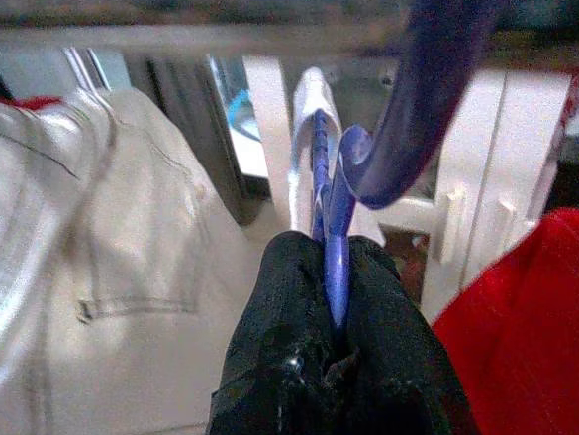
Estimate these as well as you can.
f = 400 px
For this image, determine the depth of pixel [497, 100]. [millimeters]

500 millimeters.

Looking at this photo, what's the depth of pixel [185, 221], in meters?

0.348 meters.

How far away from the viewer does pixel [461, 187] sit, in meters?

0.606 meters.

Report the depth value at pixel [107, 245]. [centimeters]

25.1 centimeters.

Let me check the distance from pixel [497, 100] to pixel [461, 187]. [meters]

0.146 meters.

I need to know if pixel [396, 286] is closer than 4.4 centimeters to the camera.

No.

